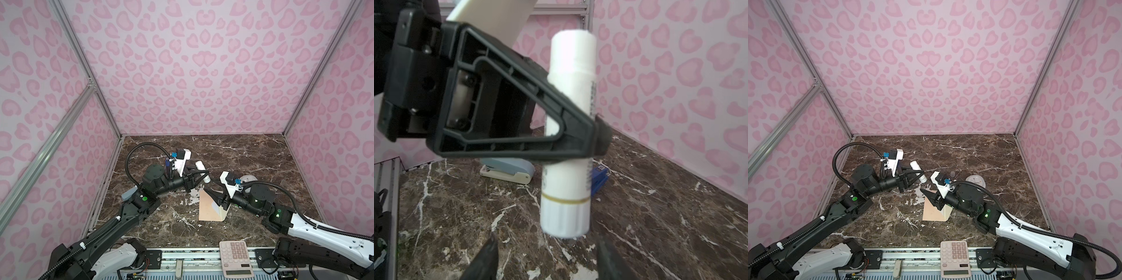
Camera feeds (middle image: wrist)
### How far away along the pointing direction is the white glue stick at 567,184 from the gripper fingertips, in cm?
about 0.7 cm

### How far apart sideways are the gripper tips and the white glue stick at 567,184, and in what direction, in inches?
right by 0.4 in

